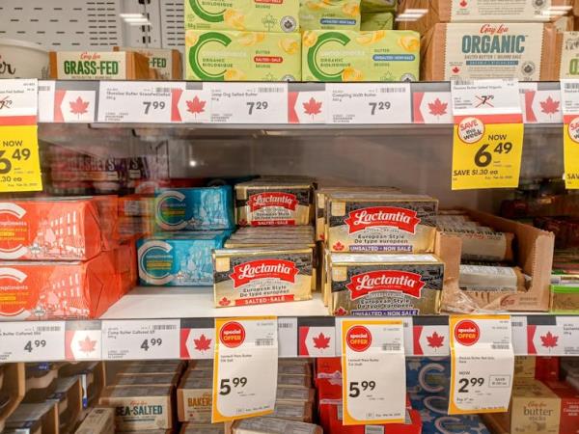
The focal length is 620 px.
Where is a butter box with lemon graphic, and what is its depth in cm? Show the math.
Position in the image: (360, 56)
Edges: (302, 56), (419, 55)
Span in pixels = sqrt((419 - 302)^2 + (56 - 55)^2) = 117 px
True span: about 12.3 cm
Depth = focal length * true span / span in pixels = 620 * 12.3 / 117 = 65.2 cm
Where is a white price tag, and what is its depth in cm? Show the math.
Position in the image: (244, 367)
Edges: (238, 418), (250, 318)
Span in pixels = sqrt((250 - 238)^2 + (418 - 318)^2) = 101 px
True span: about 9.7 cm
Depth = focal length * true span / span in pixels = 620 * 9.7 / 101 = 59.5 cm
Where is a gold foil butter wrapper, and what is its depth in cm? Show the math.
Position in the image: (385, 284)
Edges: (327, 284), (442, 284)
Span in pixels = 442 - 327 = 115 px
True span: about 11.5 cm
Depth = focal length * true span / span in pixels = 620 * 11.5 / 115 = 62.0 cm
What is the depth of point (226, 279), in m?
0.663
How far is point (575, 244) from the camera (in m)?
0.790
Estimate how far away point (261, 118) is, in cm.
59.1
